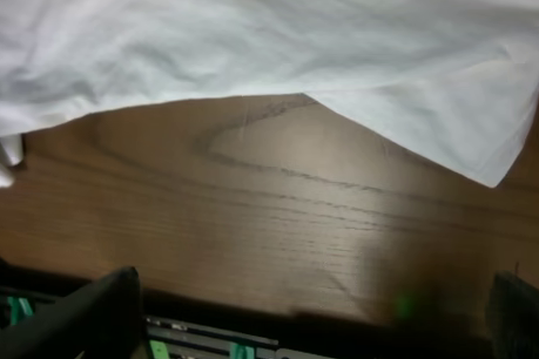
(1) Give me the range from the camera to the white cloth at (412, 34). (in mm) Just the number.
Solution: 211
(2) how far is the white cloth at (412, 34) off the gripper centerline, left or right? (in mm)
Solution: right 54
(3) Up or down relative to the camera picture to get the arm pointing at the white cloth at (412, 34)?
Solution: up
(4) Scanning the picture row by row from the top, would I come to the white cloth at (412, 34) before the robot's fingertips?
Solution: yes
